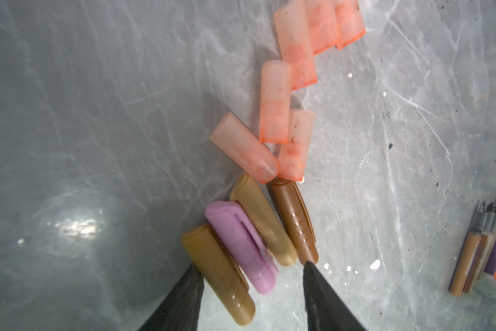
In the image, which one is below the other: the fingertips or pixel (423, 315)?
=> In the image, pixel (423, 315) is below the fingertips.
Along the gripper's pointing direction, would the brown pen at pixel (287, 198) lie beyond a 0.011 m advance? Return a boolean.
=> True
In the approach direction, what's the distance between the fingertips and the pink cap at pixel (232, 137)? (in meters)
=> The forward offset of the pink cap at pixel (232, 137) from the gripper's fingertips along the gripper's pointing direction is 0.023 m.
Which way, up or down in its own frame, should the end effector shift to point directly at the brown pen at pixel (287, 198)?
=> For pointing at the brown pen at pixel (287, 198), the required vertical shift in the gripper's own frame is up.
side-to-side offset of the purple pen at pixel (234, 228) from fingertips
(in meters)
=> Measured left/right from the fingertips, the purple pen at pixel (234, 228) sits 0.009 m to the left.
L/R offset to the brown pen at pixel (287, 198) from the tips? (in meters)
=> Seen from the wrist camera, the brown pen at pixel (287, 198) is offset from the fingertips by 0.020 m to the right.
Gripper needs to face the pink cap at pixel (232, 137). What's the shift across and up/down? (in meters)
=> The alignment correction needed for the pink cap at pixel (232, 137) in the gripper's own frame is 0.009 m to the left and 0.061 m up.
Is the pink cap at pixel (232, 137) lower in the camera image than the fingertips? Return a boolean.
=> False.
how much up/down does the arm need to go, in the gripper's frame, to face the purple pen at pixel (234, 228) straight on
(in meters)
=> In the gripper's frame, the purple pen at pixel (234, 228)'s up/down displacement from the approach line is 0.024 m up.
